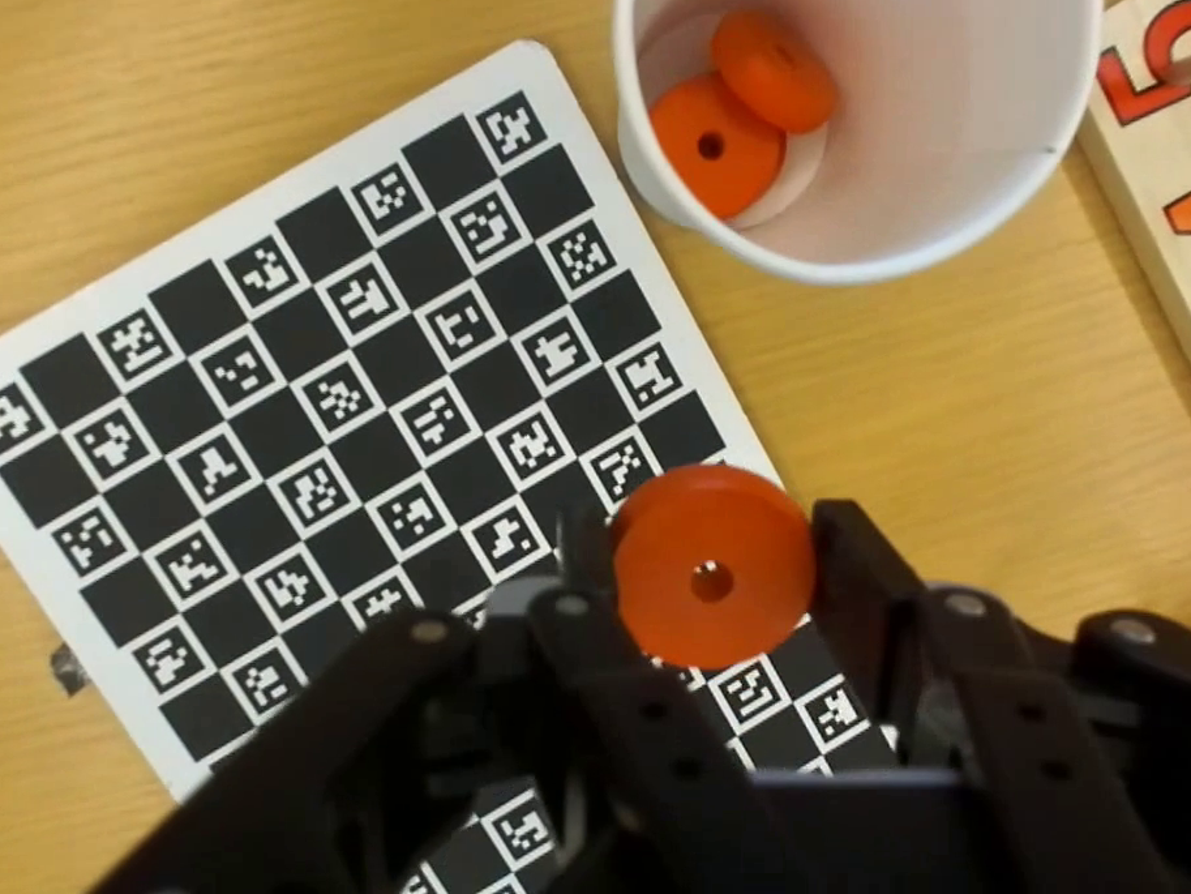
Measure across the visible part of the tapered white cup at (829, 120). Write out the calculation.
Physical size ≈ 8.3 cm
Edge pixels: (618, 120), (1080, 120)
Size in the image = 1080 - 618 = 462 px
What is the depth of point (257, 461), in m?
0.27
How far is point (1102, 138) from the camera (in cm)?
27.0
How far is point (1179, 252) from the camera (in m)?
0.28
